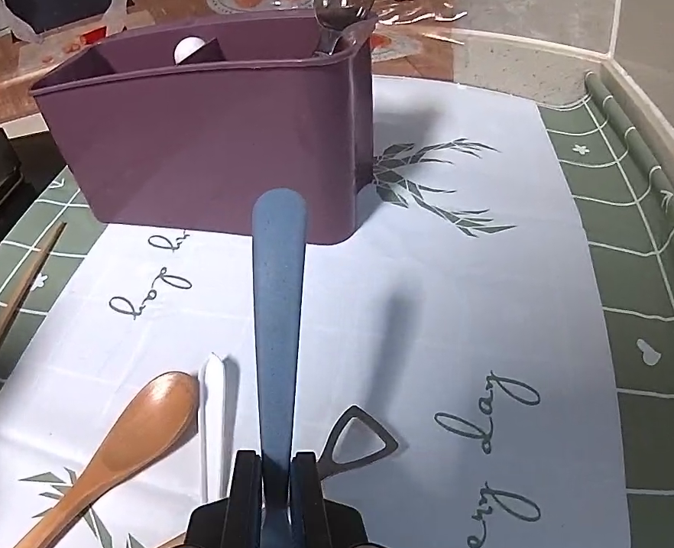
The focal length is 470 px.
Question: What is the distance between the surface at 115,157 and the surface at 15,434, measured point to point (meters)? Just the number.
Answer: 0.160

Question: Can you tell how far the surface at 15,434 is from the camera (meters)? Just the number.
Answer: 0.177

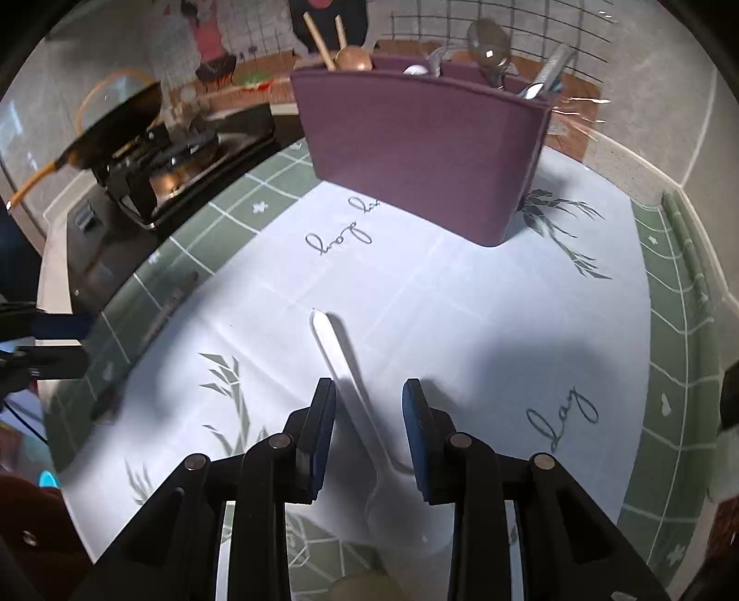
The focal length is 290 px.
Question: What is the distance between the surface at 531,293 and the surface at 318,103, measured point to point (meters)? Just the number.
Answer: 0.198

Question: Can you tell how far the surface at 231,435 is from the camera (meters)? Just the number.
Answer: 0.123

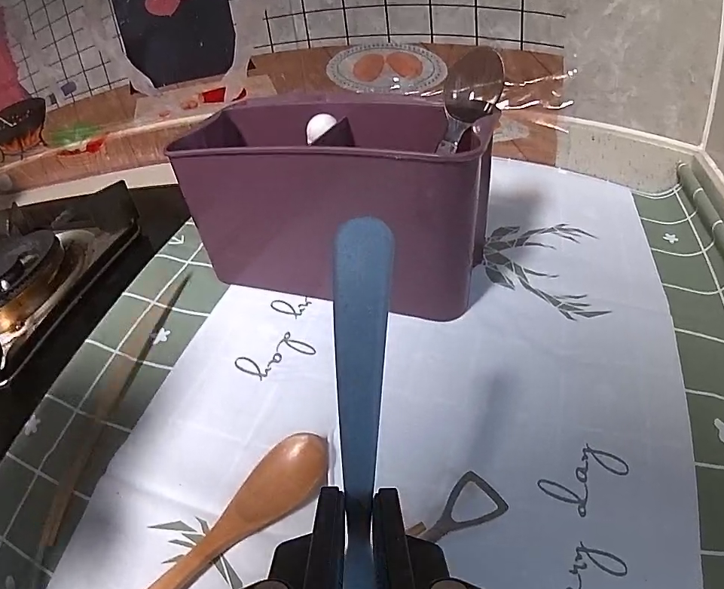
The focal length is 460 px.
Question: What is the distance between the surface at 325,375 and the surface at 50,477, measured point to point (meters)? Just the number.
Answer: 0.174

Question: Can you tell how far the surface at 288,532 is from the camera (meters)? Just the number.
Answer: 0.179

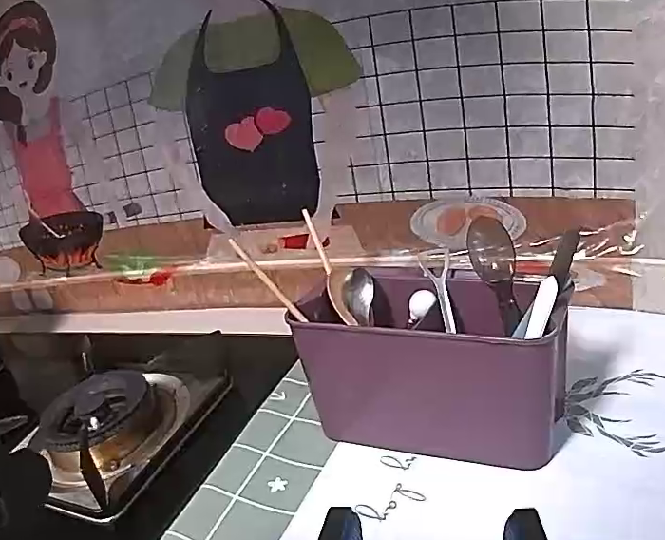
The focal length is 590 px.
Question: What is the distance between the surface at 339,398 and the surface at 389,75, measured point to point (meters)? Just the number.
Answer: 0.321

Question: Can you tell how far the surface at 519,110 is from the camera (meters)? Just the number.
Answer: 0.516

